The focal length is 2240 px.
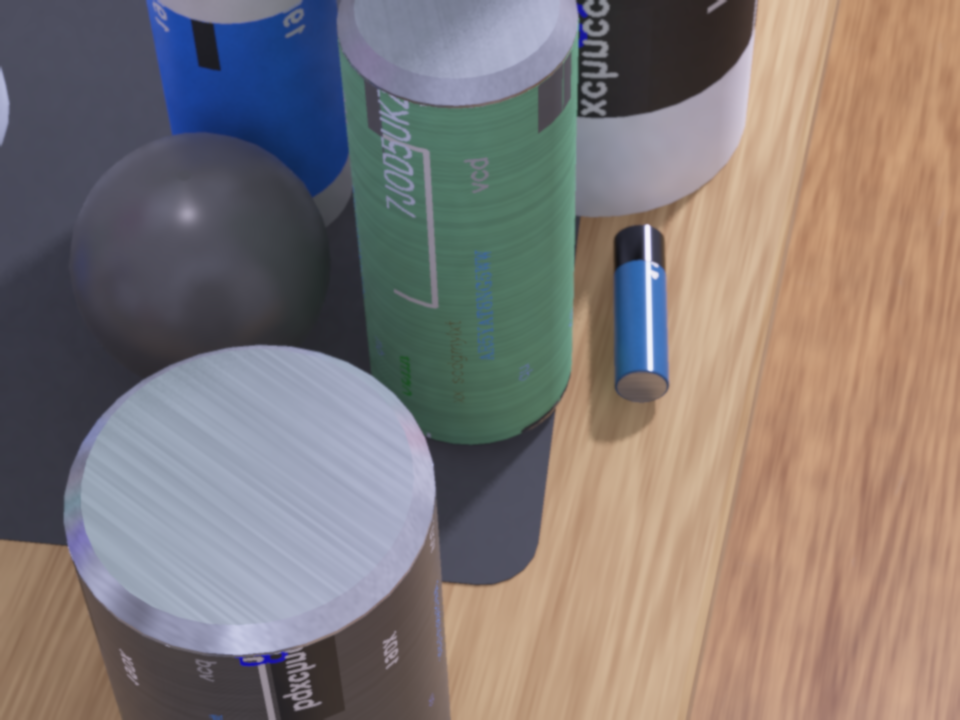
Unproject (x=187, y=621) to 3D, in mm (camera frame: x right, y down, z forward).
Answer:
(-55, 50, 424)

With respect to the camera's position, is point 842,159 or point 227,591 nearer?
point 227,591

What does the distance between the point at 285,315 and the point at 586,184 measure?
10.5 cm

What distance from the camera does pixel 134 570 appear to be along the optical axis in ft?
1.413

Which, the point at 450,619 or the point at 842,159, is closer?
the point at 450,619

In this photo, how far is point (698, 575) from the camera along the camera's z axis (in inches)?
21.88

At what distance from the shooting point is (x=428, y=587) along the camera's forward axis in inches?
17.82

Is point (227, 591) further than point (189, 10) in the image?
No

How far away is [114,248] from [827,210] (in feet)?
3.823

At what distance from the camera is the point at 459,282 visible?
0.522 meters

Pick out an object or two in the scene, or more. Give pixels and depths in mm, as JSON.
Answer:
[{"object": "battery", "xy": [640, 314], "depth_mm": 588}, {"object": "can", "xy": [261, 544], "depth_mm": 434}]

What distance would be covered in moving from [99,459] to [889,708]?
1035mm

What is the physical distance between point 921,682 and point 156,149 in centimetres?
96.4

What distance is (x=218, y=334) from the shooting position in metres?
0.550

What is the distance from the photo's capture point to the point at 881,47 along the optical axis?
1758 mm

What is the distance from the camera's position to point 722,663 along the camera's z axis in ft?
4.685

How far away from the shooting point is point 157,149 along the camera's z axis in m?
0.560

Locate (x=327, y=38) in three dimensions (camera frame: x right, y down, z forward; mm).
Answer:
(-39, -83, 578)
